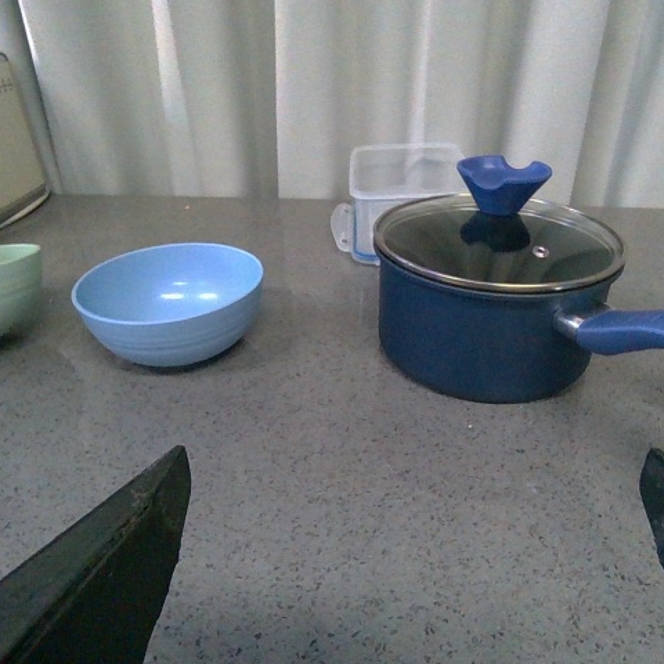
Hit the blue bowl near (169,305) from its right side, as seen in the image: would it move toward the picture's middle?
=> No.
Would cropping away the right half of this picture keep the part of the pot near (483,296) in view?
=> No.
